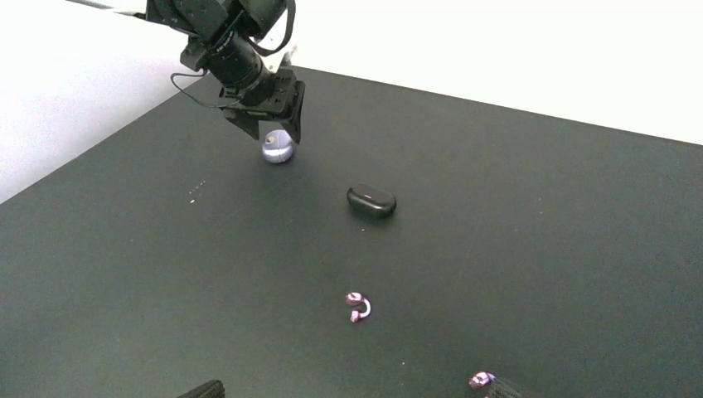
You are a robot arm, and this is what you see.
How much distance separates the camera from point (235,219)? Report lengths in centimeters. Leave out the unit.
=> 47.3
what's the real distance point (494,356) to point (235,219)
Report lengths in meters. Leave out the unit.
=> 0.339
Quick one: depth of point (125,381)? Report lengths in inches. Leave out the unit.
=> 13.3
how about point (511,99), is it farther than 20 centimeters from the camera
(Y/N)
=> Y
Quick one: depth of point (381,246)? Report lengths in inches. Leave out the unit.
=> 16.6
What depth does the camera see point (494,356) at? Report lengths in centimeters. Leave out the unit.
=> 32.6
